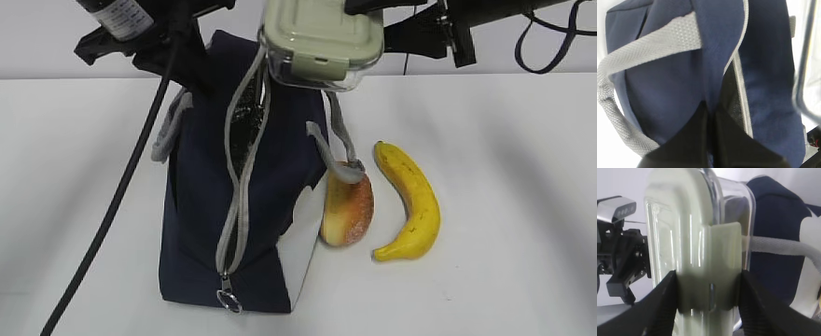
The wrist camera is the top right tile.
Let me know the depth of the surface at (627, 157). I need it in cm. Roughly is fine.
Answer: 32 centimetres.
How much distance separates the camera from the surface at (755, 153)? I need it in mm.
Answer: 61 millimetres.
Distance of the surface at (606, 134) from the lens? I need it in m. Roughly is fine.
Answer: 0.30 metres.
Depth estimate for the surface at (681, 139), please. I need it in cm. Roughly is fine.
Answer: 7 centimetres.
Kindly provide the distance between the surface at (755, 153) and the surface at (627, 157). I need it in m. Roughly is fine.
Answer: 0.33 metres.
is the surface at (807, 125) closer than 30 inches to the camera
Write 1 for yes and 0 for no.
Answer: 1
